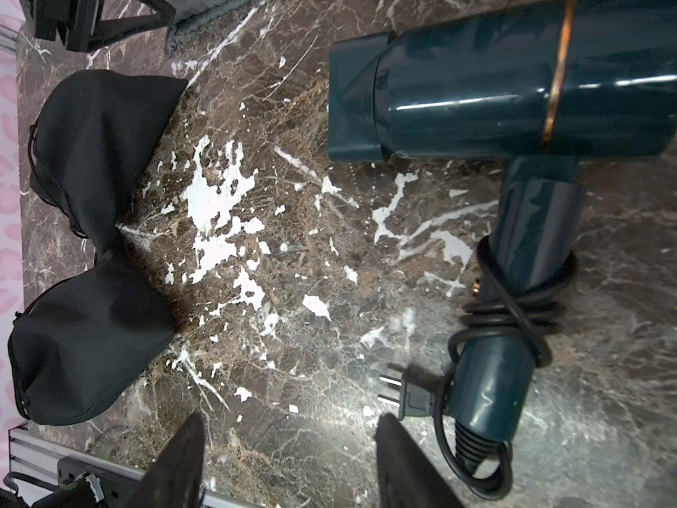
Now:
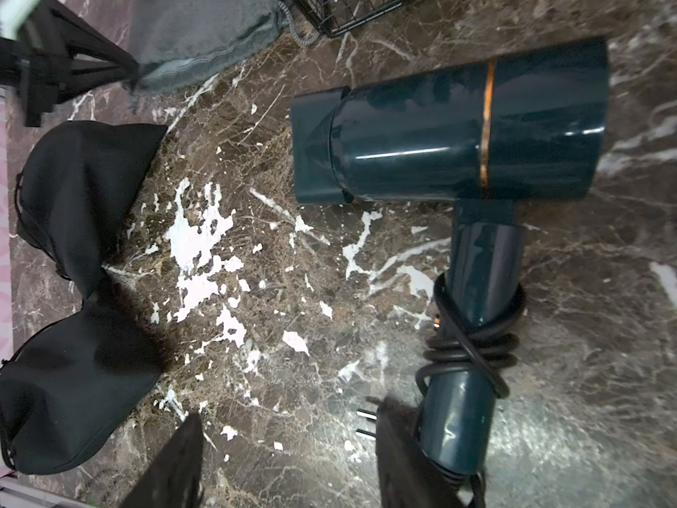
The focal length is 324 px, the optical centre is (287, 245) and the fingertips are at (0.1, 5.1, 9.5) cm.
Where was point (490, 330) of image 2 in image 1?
[537, 295]
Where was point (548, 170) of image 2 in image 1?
[625, 122]
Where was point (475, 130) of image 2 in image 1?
[546, 74]
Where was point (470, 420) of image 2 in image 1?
[506, 387]
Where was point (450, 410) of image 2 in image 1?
[486, 376]
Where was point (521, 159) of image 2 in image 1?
[597, 109]
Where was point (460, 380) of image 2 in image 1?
[500, 346]
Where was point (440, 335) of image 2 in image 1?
[480, 299]
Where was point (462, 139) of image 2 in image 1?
[529, 86]
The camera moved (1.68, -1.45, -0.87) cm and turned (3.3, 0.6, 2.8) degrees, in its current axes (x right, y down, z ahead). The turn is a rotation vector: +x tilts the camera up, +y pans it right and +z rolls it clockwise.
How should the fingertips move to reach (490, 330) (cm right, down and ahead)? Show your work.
Match in image 1: (537, 295)
Lens distortion: small
Without the rotation = (537, 295) rotated by (-3.3, -0.6, -2.8) degrees = (537, 302)
Parallax in x = 537 − 490 = 47 px
Pixels from centre = 537 − 287 = 250 px
Depth = (focal length × move right − pixels from centre × move ahead) / parallax = (324 × 1.68 − 250 × (-0.87)) / 47 = (544.32 − (-217.5)) / 47 = 761.82 / 47 = 16.2 cm
Right of the camera ≈ 10.2 cm
Down from the camera ≈ 4.0 cm
From the fingertips = (right, down, depth) − fingertips = (10.2, 4.0, 16.2) − (0.1, 5.1, 9.5) = (10.1, -1.1, 6.7) cm
Would the fingertips close on that exact spot? no
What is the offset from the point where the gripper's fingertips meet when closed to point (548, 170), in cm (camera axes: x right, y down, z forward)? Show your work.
Match in image 1: (625, 122)
Lens distortion: small
Without the rotation = (625, 122) rotated by (-3.3, -0.6, -2.8) degrees = (605, 128)
Parallax in x = 605 − 548 = 57 px
Pixels from centre = 605 − 287 = 318 px
Depth = (focal length × move right − pixels from centre × move ahead) / parallax = (324 × 1.68 − 318 × (-0.87)) / 57 = (544.32 − (-276.66)) / 57 = 820.98 / 57 = 14.4 cm
Right of the camera ≈ 11.6 cm
Down from the camera ≈ -3.1 cm
From the fingertips = (right, down, depth) − fingertips = (11.6, -3.1, 14.4) − (0.1, 5.1, 9.5) = (11.5, -8.2, 4.9) cm
Would the fingertips close on that exact spot? no
